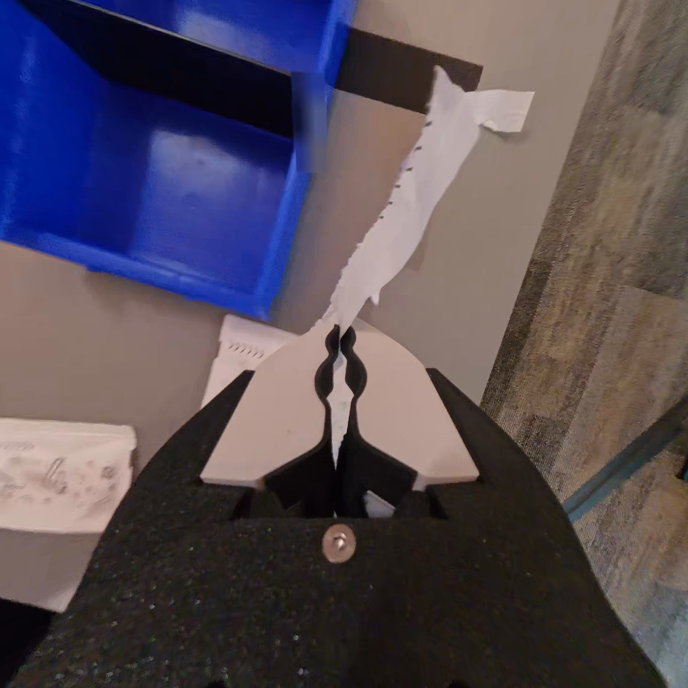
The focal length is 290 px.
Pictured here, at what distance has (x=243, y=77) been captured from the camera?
0.187 m

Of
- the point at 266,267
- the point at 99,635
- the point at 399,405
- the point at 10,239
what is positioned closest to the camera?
the point at 99,635

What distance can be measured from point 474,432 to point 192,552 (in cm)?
6.5

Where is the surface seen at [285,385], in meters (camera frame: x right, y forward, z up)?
(-0.018, 0.089, -0.013)

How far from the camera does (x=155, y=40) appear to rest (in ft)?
0.584

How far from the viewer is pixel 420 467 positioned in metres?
0.066

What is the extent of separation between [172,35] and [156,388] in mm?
262

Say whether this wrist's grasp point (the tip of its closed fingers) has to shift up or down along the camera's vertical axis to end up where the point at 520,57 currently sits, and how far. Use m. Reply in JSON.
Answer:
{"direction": "up", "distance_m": 0.233}

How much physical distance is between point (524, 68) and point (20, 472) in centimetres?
59.2

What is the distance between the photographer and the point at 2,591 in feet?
1.006

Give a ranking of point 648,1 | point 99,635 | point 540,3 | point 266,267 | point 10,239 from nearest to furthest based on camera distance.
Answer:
1. point 99,635
2. point 266,267
3. point 10,239
4. point 540,3
5. point 648,1

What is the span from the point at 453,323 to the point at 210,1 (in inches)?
13.24

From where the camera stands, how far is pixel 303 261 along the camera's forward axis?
264 mm

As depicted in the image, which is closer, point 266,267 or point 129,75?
point 266,267

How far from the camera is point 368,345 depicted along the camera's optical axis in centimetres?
10.6

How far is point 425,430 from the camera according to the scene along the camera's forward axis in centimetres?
7.4

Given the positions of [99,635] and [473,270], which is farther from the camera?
[473,270]

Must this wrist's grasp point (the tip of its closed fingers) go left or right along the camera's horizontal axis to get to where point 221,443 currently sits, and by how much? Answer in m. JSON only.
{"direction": "left", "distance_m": 0.029}

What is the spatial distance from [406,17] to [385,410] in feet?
1.089

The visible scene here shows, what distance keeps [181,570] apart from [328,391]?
0.215 ft

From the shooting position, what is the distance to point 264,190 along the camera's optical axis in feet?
0.833

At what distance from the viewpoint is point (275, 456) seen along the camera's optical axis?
0.224ft

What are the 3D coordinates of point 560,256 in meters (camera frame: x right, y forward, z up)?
(0.702, 0.937, 0.283)

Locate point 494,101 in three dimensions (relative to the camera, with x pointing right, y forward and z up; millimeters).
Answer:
(124, 239, 200)

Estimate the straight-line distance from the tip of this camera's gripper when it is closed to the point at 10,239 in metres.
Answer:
0.258

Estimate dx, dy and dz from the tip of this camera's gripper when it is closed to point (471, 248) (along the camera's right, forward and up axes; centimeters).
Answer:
(11.8, 12.0, 7.7)

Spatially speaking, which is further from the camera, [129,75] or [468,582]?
[129,75]
